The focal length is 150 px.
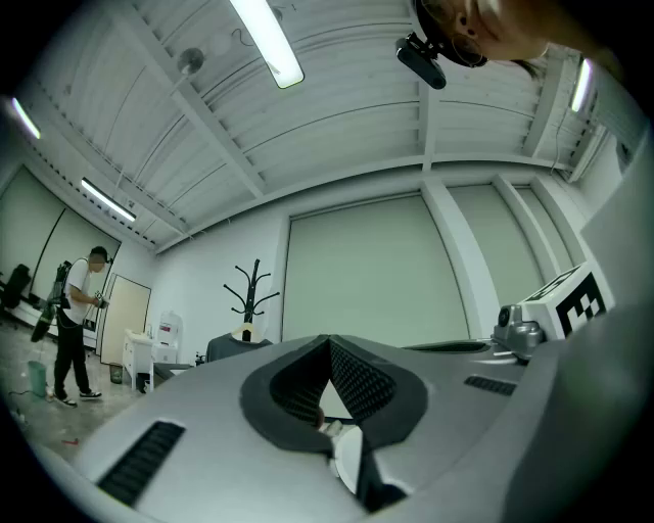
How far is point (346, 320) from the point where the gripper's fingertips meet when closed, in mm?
1245

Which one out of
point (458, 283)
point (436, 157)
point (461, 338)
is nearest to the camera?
point (461, 338)

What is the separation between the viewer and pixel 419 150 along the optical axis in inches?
52.15

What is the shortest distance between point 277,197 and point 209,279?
1.372 meters

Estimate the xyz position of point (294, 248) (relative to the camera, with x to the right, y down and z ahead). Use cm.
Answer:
(-37.4, -13.0, 171.2)

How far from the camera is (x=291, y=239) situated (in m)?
1.782

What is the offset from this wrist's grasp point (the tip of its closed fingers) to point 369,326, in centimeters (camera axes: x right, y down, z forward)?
(33.3, 49.2, 107.8)

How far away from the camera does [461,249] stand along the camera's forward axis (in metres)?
1.039

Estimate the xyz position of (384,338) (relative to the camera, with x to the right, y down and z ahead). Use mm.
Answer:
(454, 629, 1115)

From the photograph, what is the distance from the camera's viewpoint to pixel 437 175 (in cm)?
135.6

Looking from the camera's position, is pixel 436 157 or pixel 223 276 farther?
pixel 223 276

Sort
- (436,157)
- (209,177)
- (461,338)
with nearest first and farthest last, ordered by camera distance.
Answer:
1. (461,338)
2. (436,157)
3. (209,177)

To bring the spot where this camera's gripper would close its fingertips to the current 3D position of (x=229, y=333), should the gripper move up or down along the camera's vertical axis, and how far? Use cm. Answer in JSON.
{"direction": "down", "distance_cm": 41.0}

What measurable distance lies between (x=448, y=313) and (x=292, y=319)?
1.367 m

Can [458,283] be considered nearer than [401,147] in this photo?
Yes

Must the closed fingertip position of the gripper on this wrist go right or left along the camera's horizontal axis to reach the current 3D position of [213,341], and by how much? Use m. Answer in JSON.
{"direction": "left", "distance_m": 0.702}

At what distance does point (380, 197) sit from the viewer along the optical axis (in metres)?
1.651

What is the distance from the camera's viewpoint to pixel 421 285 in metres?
1.194

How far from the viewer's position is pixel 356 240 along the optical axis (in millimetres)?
1542

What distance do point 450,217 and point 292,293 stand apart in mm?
1676

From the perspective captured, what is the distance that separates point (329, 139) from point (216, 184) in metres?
1.556

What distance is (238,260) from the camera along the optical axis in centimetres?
166.2

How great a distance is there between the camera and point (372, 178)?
1.581 meters

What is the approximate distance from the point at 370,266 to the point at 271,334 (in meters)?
1.083

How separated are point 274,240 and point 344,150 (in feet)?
4.065

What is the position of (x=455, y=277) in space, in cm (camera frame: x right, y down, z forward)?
(111.7, 15.0, 112.5)

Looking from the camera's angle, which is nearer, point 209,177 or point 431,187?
point 431,187
